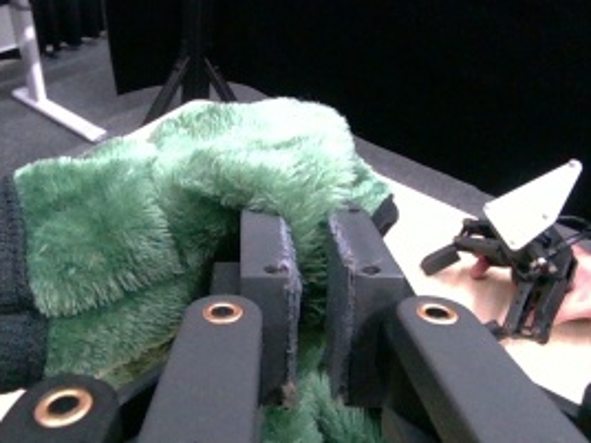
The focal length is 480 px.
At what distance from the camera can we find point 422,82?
1.25 m

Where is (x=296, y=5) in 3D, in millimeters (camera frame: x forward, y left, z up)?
(1366, -1, 624)

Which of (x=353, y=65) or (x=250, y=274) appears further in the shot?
(x=353, y=65)

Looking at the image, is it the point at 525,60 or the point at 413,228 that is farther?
the point at 525,60

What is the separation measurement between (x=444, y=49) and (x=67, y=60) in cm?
173.0

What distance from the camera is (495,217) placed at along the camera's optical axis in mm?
440

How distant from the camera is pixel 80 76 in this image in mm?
2034

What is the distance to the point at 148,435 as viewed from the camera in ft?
0.16

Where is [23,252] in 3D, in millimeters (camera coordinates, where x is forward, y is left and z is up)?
(93, 55, -6)

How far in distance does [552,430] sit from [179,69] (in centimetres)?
175.2

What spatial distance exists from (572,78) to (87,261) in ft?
3.88

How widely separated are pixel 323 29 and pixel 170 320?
4.491 ft

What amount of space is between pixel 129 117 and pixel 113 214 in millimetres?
1907

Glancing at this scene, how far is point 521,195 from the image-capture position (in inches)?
17.04

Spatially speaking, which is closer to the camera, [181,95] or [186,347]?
[186,347]

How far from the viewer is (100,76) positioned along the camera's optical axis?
2061 mm

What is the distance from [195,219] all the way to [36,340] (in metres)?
0.04

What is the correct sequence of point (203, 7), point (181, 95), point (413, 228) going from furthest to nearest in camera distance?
1. point (181, 95)
2. point (203, 7)
3. point (413, 228)

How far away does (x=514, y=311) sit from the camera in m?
0.44

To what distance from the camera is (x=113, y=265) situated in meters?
0.10

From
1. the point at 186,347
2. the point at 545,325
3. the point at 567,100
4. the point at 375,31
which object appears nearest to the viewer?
the point at 186,347

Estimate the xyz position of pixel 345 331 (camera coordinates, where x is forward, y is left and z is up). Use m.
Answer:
(0.083, -0.008, -0.019)

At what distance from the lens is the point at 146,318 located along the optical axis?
106mm
